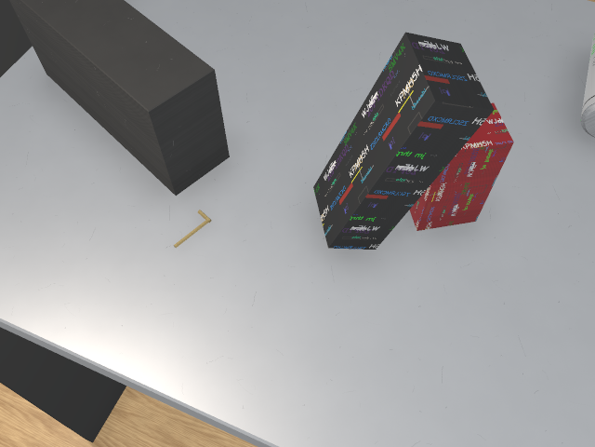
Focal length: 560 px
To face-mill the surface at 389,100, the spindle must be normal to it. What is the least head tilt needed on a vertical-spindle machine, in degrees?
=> 69 deg
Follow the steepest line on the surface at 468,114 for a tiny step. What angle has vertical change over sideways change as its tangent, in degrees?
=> 90 deg
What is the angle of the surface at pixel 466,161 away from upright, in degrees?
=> 0 deg
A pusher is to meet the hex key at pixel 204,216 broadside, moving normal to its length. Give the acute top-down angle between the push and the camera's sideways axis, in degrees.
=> 46 deg
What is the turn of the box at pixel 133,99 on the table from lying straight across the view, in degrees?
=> 46 deg
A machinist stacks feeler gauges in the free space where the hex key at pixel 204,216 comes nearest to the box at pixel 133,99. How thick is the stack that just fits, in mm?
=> 29 mm
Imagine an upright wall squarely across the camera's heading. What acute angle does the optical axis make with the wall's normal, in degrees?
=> 57 deg
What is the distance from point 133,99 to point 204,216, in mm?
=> 123 mm
